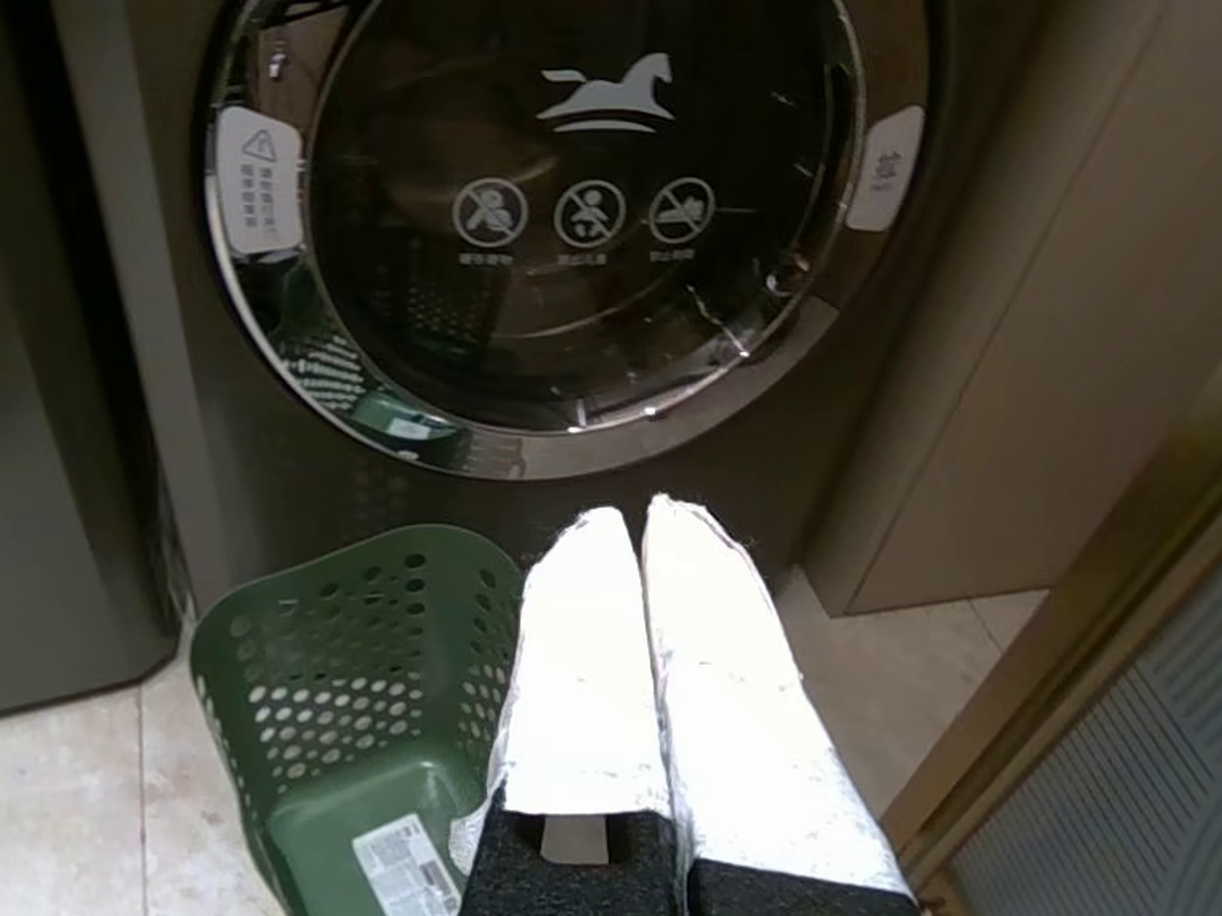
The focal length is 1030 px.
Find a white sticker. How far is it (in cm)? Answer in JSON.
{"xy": [892, 138], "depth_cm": 74.9}
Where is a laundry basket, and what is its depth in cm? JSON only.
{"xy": [351, 654], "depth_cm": 93.0}
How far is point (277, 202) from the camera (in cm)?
68.0
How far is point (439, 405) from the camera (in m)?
0.835
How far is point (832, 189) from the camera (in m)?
0.773
